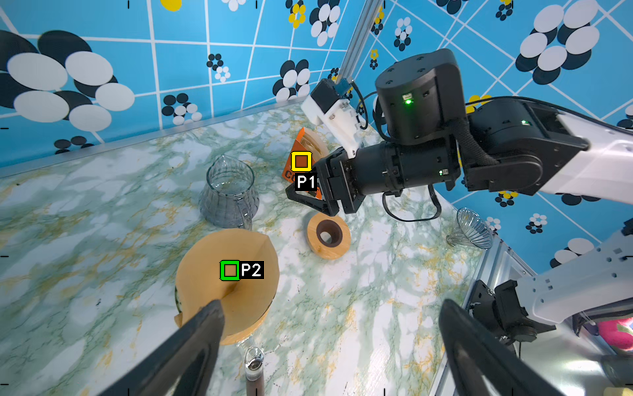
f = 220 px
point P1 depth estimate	491 millimeters
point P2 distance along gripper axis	132 millimeters
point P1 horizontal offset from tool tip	Left: 56 millimeters
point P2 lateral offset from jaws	Left: 117 millimeters
